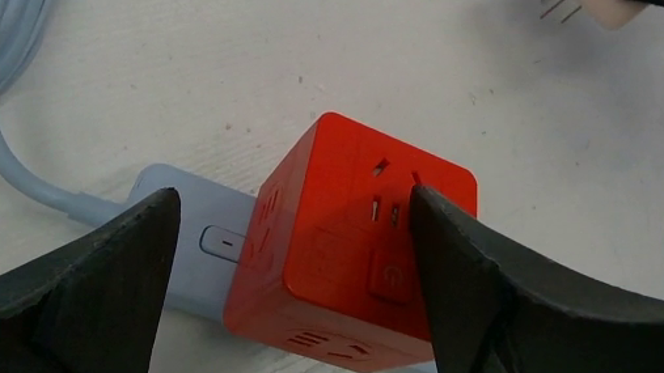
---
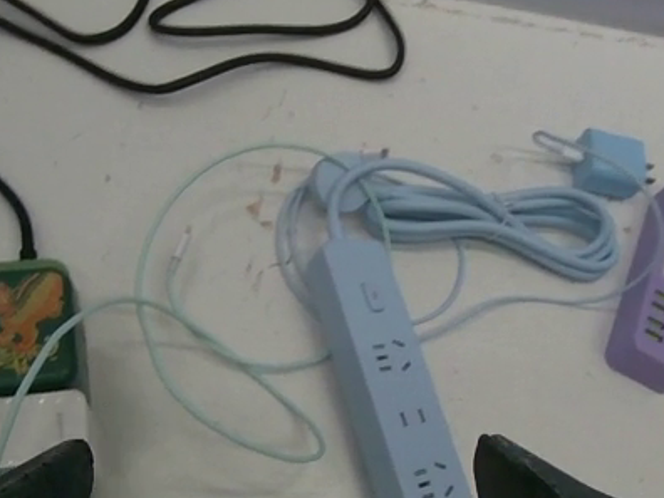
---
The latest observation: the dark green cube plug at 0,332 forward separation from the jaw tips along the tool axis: 0.10 meters
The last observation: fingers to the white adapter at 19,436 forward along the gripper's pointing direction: 0.06 meters
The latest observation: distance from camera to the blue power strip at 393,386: 0.35 meters
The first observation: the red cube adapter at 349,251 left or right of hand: right
